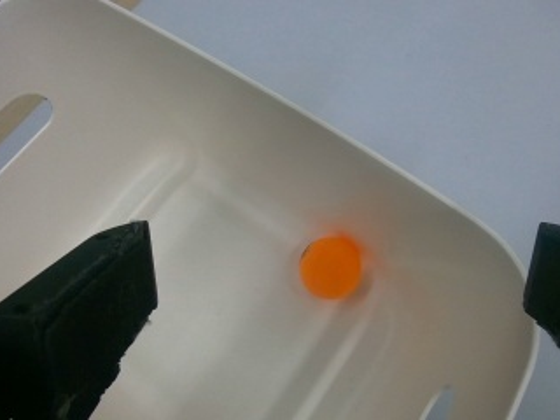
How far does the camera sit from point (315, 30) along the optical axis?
33.9 cm

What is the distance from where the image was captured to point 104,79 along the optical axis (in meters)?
0.24

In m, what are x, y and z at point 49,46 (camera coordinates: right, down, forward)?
(-0.119, -0.085, 0.204)

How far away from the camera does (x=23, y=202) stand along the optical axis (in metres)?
0.25

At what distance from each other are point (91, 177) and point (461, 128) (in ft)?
0.92

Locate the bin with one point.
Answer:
[224, 149]

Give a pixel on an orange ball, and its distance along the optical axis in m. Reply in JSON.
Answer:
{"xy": [331, 266], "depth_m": 0.249}

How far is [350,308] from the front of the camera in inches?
10.28

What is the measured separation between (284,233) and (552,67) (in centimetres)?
26.1

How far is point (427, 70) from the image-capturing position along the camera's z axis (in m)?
0.31

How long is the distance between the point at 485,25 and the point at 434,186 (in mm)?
161

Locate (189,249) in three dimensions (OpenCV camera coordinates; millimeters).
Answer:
(-67, 30, 289)

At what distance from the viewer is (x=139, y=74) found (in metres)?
0.23

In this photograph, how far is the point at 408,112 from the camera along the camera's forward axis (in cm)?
30.3

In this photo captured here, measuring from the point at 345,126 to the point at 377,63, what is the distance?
0.07 metres

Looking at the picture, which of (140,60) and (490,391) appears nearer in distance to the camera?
(490,391)

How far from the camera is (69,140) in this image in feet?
0.82

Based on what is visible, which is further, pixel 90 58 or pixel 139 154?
pixel 139 154

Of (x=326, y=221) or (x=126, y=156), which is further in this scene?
(x=126, y=156)
